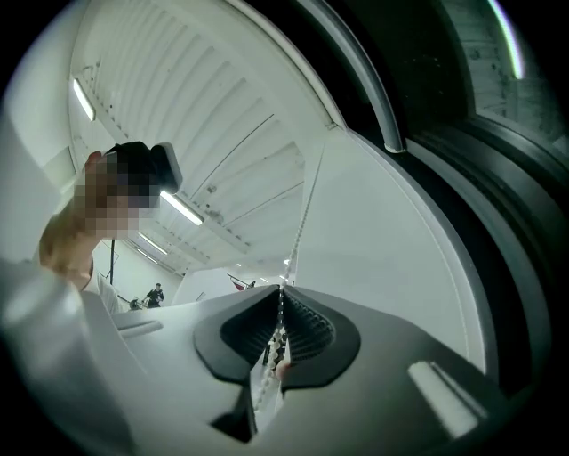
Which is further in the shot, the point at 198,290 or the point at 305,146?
the point at 198,290

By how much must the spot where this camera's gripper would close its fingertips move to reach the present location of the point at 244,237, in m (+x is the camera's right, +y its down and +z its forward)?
(-0.669, 0.170, 2.131)

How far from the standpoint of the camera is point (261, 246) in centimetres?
220.1

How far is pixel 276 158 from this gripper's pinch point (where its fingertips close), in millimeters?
1279

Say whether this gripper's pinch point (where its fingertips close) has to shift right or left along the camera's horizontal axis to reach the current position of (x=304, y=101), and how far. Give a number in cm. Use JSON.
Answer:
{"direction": "right", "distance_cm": 12.1}

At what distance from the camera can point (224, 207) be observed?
1.779 meters

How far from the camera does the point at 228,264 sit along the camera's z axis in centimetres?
270.1

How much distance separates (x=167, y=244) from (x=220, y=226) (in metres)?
2.381

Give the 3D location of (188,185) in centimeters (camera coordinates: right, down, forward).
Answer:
(-132.4, -53.1, 157.8)

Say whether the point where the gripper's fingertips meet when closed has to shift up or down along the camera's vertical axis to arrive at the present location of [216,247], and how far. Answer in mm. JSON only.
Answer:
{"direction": "down", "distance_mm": 439}

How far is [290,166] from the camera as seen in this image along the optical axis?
1232mm

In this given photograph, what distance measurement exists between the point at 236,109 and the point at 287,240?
5.411ft

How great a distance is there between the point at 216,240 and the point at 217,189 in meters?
1.321

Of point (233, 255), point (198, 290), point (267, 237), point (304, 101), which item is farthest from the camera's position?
point (198, 290)

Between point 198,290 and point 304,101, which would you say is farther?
point 198,290

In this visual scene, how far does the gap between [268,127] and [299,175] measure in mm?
528

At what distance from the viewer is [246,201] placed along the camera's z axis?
64.81 inches

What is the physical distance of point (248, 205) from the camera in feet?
5.519

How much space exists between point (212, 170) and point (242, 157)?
0.444 meters

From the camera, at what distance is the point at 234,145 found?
114.0 centimetres

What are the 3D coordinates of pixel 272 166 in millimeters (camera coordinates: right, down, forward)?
(-117, -570, 1251)

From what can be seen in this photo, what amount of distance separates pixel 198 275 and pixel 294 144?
4.497m

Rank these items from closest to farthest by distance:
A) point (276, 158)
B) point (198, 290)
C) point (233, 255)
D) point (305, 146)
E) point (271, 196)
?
point (305, 146) < point (276, 158) < point (271, 196) < point (233, 255) < point (198, 290)

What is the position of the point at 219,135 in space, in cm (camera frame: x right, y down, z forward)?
(-62.4, -84.6, 107.4)

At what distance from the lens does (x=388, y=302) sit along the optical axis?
0.118 metres

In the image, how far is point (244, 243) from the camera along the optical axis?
92.86 inches

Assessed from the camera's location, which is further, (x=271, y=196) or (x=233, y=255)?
(x=233, y=255)
